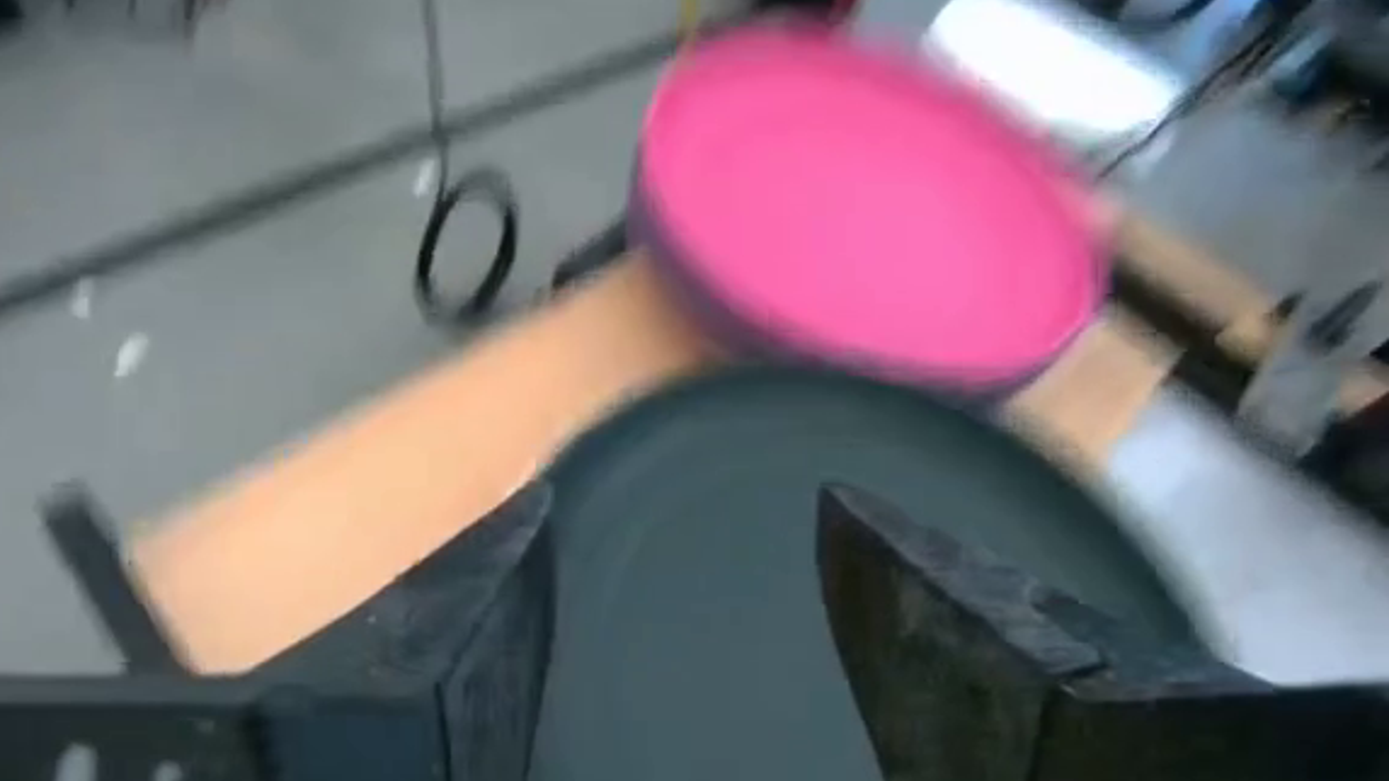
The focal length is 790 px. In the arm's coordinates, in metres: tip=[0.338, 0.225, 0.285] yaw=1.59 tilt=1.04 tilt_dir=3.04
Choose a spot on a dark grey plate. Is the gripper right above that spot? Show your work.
Dark grey plate: pixel (706, 486)
Spot straight below the gripper: (566, 757)
Offset right in the picture ≈ 0.043 m
Offset up in the picture ≈ 0.084 m
Picture right, in the arm's axes = (cos(yaw), sin(yaw)) = (cos(1.59), sin(1.59)) = (-0.019, 1.000)
Picture up, in the arm's axes = (-sin(yaw), cos(yaw)) = (-1.000, -0.019)
Move = offset right * picture right + offset up * picture up = 0.043 * (-0.019, 1.000) + 0.084 * (-1.000, -0.019) = (-0.085, 0.041) m
New position = tip + move = (0.338, 0.225) + (-0.085, 0.041) = (0.253, 0.266) m
Length of the move = sqrt((-0.085)^2 + 0.041^2) = 0.094 m
Lined up (within 0.02 m)? 0.094 >= 0.02, so no
